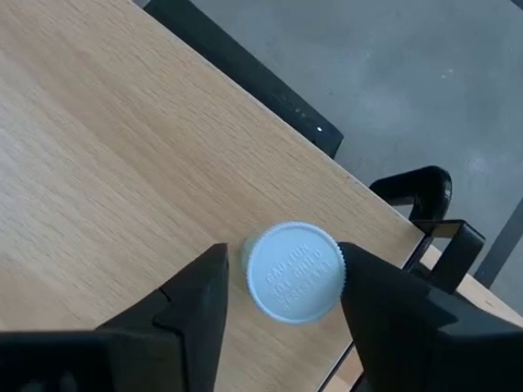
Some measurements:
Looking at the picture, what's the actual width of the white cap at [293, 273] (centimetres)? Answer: 2.5cm
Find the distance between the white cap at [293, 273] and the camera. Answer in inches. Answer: 3.4in
